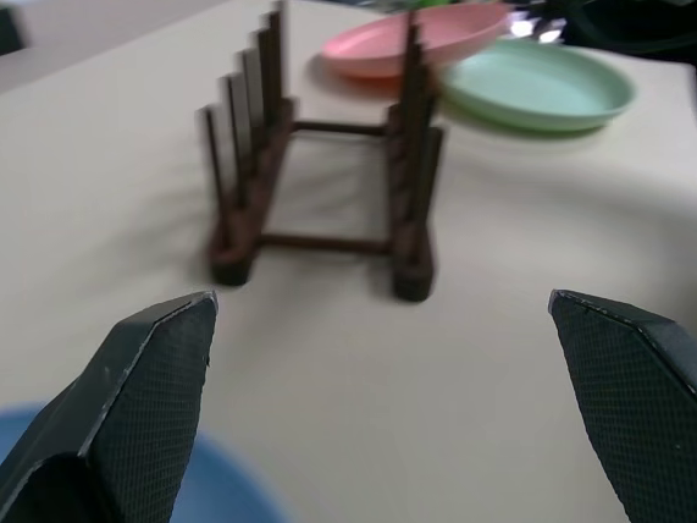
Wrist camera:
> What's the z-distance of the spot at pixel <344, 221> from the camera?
approx. 32.2 centimetres
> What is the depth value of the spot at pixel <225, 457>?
approx. 17.8 centimetres
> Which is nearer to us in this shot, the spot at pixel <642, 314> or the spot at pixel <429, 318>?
the spot at pixel <642, 314>
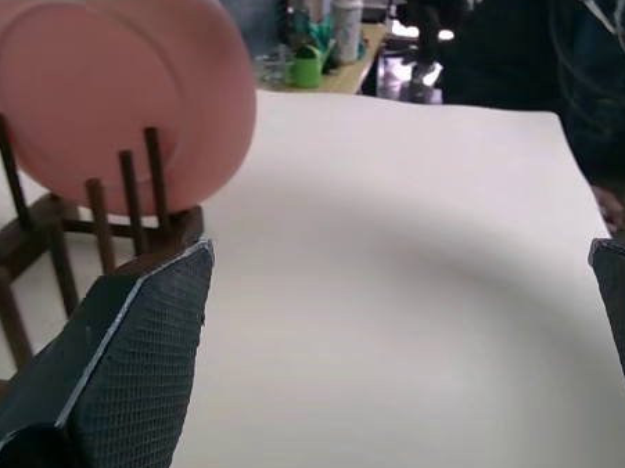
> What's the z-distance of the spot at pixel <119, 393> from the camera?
approx. 6.9 centimetres
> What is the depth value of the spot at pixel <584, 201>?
approx. 47.0 centimetres
